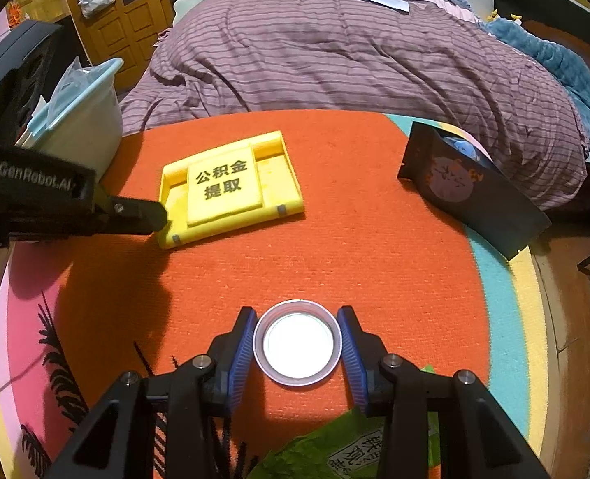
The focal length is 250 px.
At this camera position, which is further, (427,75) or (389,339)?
(427,75)

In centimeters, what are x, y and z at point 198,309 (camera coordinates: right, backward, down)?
(-5.5, -13.4, 4.0)

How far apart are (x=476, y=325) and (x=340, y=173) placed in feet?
0.435

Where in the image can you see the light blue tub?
(84, 115)

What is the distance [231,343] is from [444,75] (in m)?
0.433

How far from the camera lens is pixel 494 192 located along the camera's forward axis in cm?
10.9

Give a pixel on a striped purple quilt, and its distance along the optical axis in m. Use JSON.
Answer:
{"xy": [343, 54], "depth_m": 0.310}

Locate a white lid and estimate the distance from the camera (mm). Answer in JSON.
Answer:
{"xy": [297, 343], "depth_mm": 110}

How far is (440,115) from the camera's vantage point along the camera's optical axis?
0.295 meters

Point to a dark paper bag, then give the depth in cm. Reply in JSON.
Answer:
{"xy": [471, 193], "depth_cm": 12.4}

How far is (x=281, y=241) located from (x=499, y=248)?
5.77 inches

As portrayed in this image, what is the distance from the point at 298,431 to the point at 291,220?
0.394ft

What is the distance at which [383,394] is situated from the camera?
6.3 cm

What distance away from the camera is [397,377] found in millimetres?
66

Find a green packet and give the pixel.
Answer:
[343, 452]

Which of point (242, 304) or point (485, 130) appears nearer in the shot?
point (242, 304)

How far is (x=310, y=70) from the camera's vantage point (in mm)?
321

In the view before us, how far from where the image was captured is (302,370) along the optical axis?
0.340 ft

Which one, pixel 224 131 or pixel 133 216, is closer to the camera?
pixel 133 216

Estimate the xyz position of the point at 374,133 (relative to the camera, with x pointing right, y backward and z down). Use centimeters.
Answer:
(6.4, -18.5, -8.6)

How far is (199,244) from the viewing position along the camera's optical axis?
154 mm

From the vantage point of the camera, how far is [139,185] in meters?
0.189
